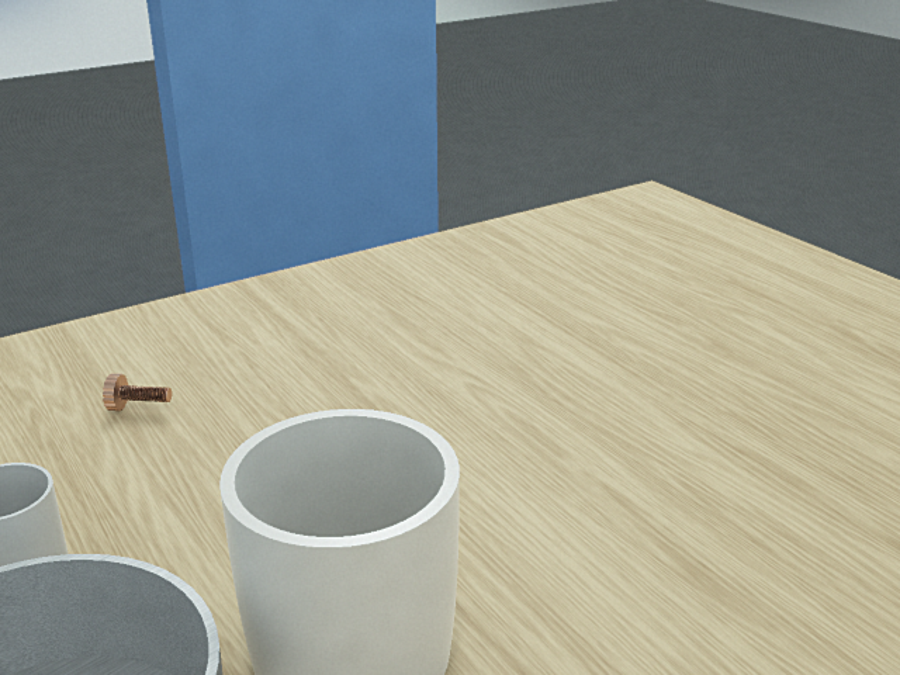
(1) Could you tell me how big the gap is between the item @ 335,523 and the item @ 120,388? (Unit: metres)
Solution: about 0.160m
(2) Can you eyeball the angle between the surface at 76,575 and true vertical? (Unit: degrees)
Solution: about 1 deg
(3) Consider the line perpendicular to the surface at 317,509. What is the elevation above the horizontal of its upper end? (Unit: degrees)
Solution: about 2 deg
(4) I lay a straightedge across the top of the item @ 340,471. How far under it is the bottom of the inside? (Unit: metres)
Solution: about 0.078m
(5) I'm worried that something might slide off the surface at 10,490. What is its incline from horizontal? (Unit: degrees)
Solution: about 90 deg
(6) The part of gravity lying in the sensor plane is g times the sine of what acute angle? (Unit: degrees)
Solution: about 62 deg
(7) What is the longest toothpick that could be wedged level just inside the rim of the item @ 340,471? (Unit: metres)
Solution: about 0.070m
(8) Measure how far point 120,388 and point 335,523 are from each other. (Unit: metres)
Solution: about 0.186m
